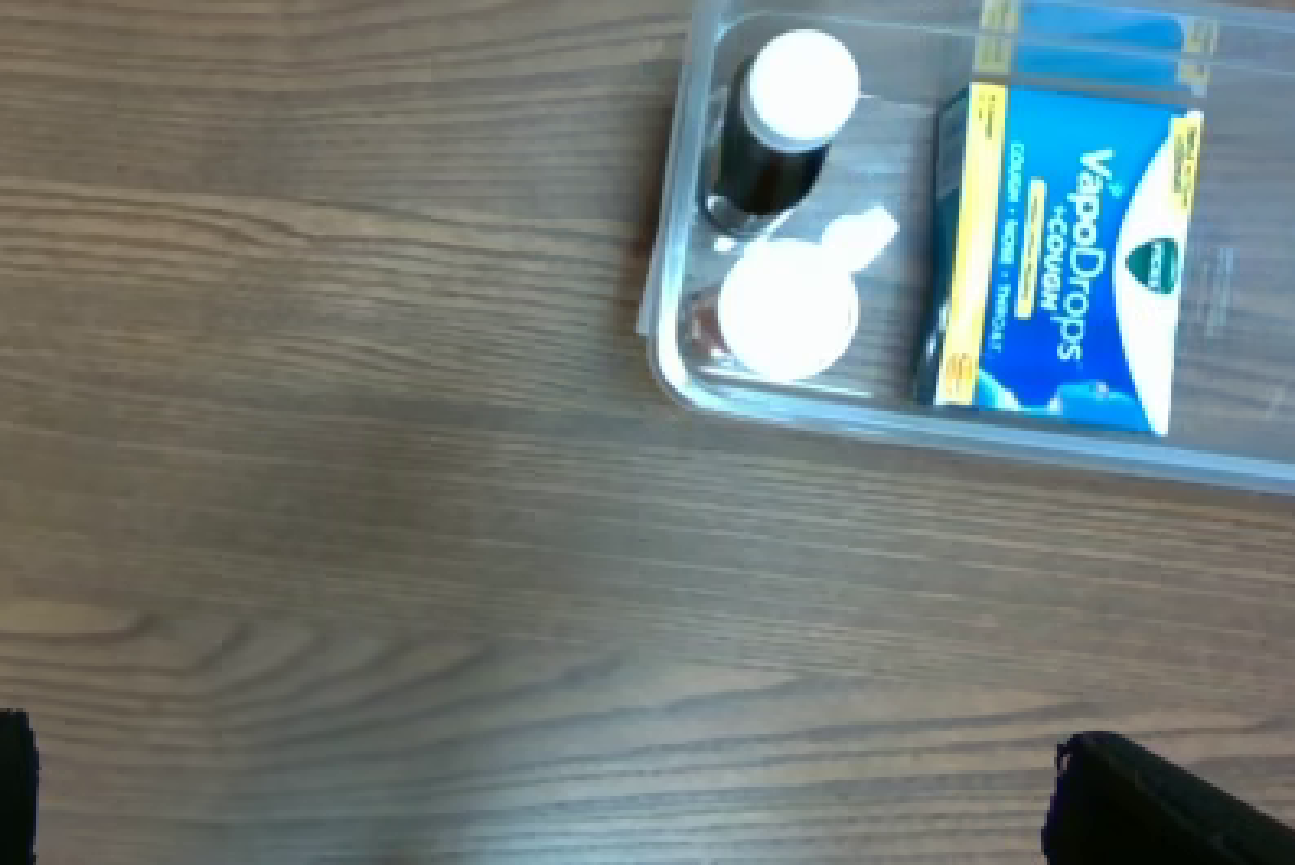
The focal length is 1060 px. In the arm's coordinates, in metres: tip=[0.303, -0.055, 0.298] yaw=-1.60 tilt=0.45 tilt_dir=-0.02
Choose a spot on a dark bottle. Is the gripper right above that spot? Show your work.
Dark bottle: at (800, 79)
Where the gripper would land: (538, 476)
Gap right in the picture ≈ 0.070 m
Gap up in the picture ≈ 0.117 m
Picture right, in the arm's axes = (cos(yaw), sin(yaw)) = (cos(-1.60), sin(-1.60)) = (-0.029, -1.000)
Picture up, in the arm's axes = (-sin(yaw), cos(yaw)) = (1.000, -0.029)
Move = gap right × picture right + gap up × picture up = 0.070 × (-0.029, -1.000) + 0.117 × (1.000, -0.029) = (0.115, -0.073) m
Target = tip + move = (0.303, -0.055) + (0.115, -0.073) = (0.418, -0.128) m
Length of the move = √(0.115² + (-0.073)²) = 0.136 m
Lined up (within 0.02 m)? 0.136 ≥ 0.02, so no
